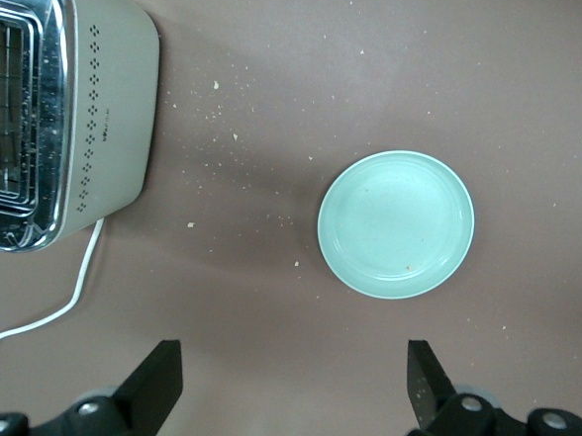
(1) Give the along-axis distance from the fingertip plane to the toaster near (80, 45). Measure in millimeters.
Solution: 153mm
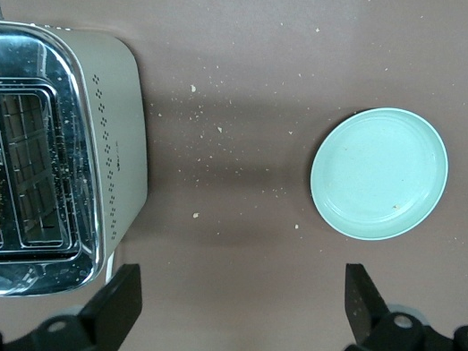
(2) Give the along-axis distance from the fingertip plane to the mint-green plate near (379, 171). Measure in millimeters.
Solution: 345mm
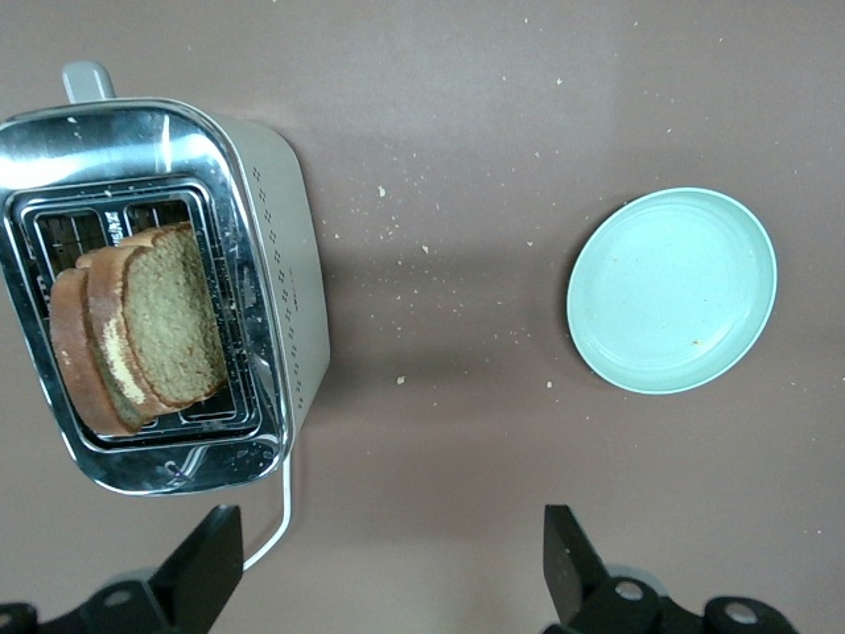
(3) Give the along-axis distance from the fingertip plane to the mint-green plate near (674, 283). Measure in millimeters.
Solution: 337mm
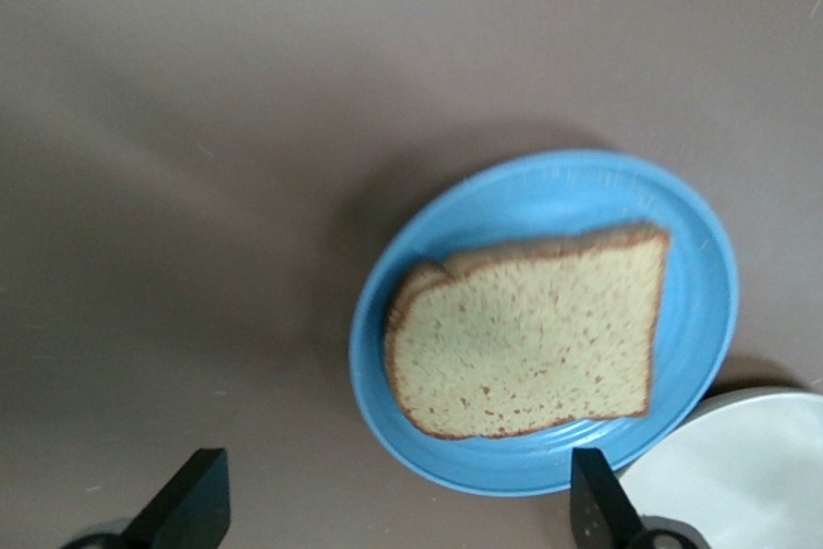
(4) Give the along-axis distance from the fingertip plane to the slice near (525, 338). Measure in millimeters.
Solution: 101mm
